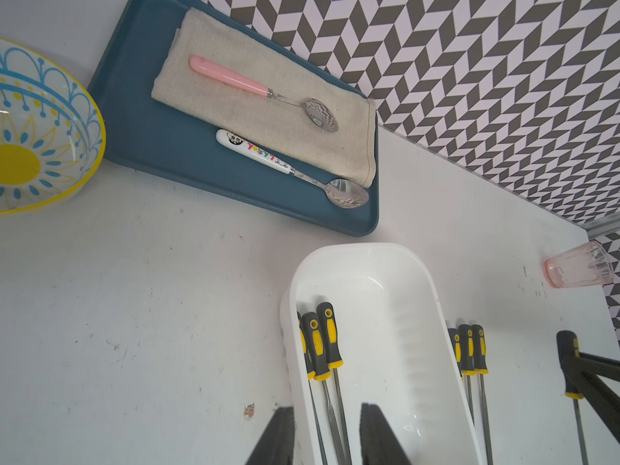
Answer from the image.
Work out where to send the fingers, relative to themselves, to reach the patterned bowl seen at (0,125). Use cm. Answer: 25.3 cm left, 7.7 cm up, 18.1 cm forward
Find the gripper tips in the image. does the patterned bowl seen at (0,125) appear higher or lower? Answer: higher
